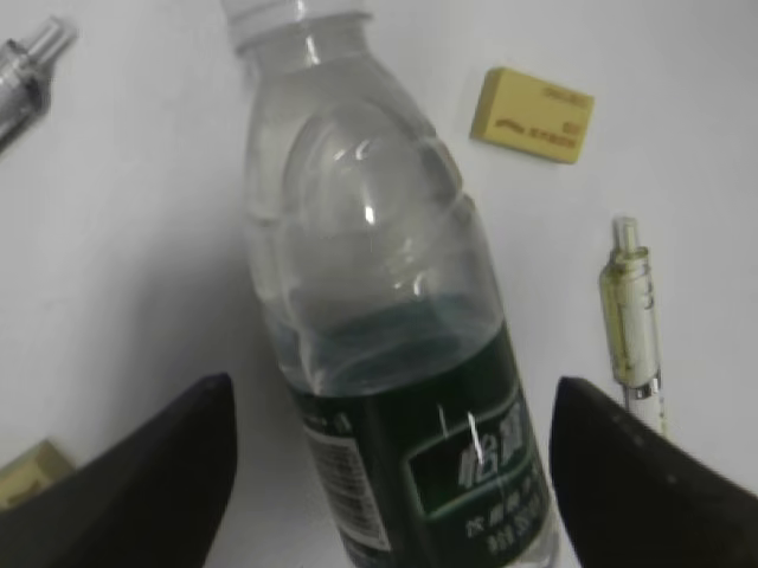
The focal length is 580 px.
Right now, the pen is 4.2 in from the gripper tips.
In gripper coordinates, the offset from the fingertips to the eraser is 1.6 in to the right, 2.1 in up and 2.6 in forward.
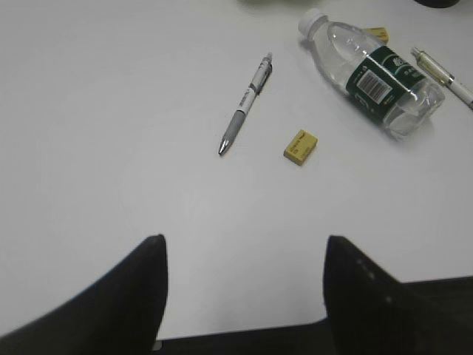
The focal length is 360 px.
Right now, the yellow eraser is 10.3 in from the gripper tips.
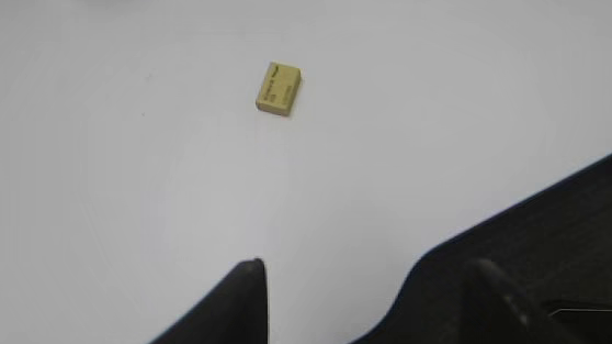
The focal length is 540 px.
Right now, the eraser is 9.8 in from the gripper tips.
